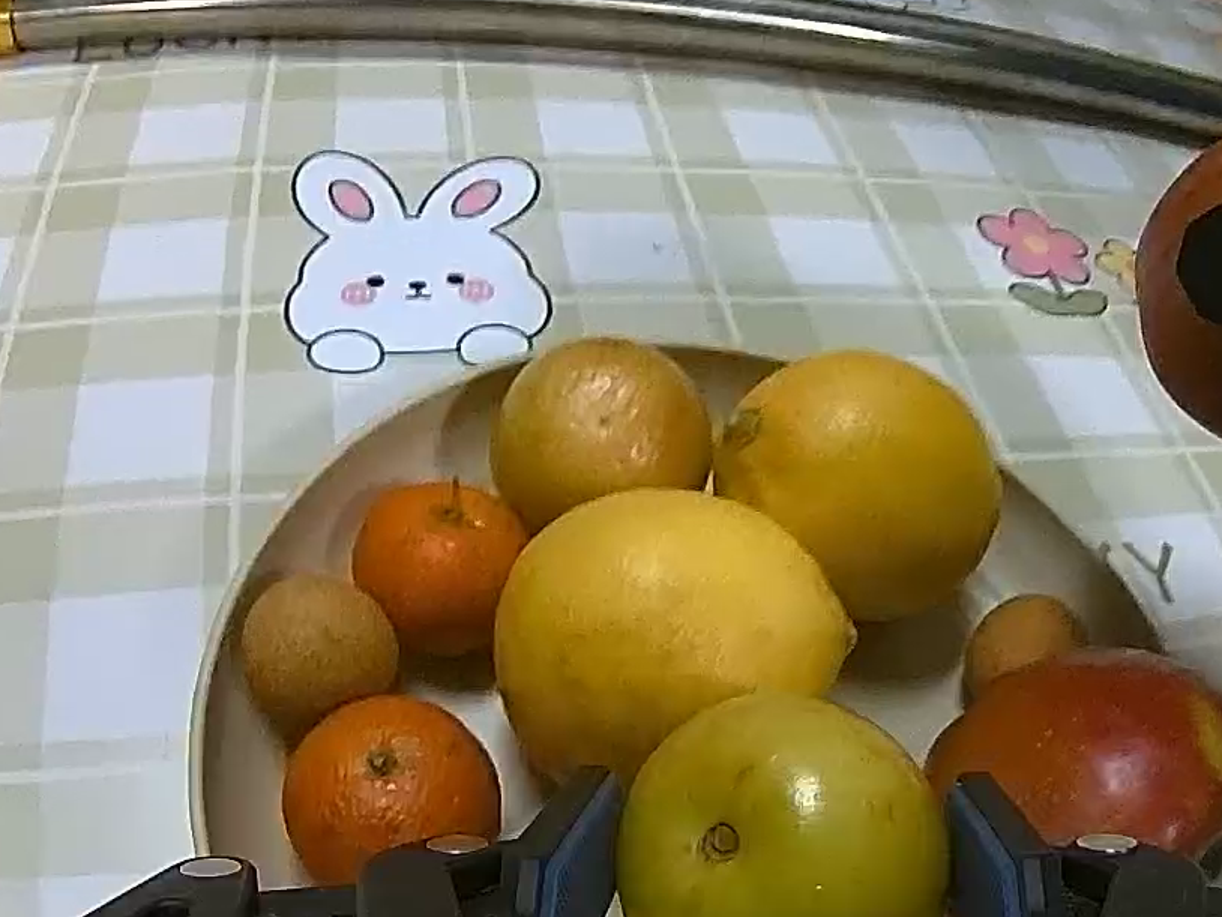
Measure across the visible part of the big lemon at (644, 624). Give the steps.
Real size ≈ 5.9 cm
Opposite edges: (496, 687), (810, 554)
Size in pixels = √((810 - 496)² + (687 - 554)²) = 341 px
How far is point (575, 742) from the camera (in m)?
0.180
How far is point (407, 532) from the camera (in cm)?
20.3
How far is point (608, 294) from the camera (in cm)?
30.2
